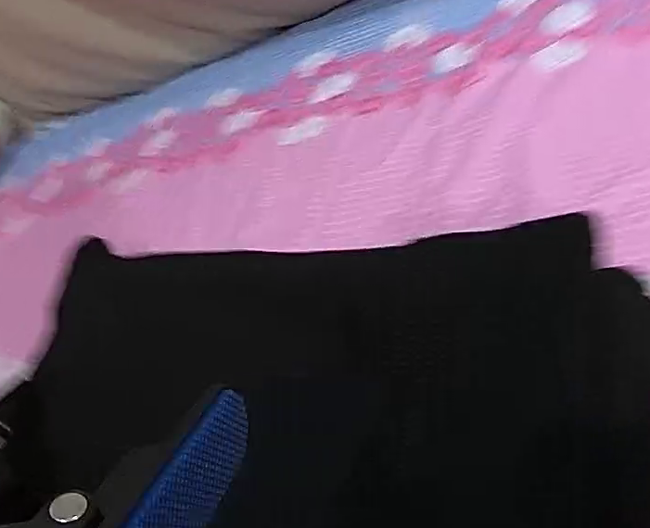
how far is it point (568,113) to the point at (396,453)
(in cm) Use a full sentence.
Answer: From point (568,113) to the point at (396,453) it is 19.3cm.
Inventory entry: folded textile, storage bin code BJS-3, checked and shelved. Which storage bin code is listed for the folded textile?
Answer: The storage bin code listed is BJS-3.
Point (98,165) vs point (568,113): is the first one nearer the camera?
Answer: no
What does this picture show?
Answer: A piece of black fabric lies on a pink cloth with a patterned border, with part of a blue-padded gripper in view.
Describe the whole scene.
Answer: A dark, black piece of fabric fills much of the lower part of the view, resting on a pink cloth. Behind it, the cloth has a border with white spots and a light blue band, and beige material shows in the upper left corner. A gripper finger with a textured blue pad and a round silver fastener reaches in at the lower left.
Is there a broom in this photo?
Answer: No, there is no broom in view.
Which is the closer of the two, point (497,193) or the point at (396,453)? Use a full sentence.
Answer: From the camera's viewpoint, the closer of point (497,193) and the point at (396,453) is the point at (396,453).
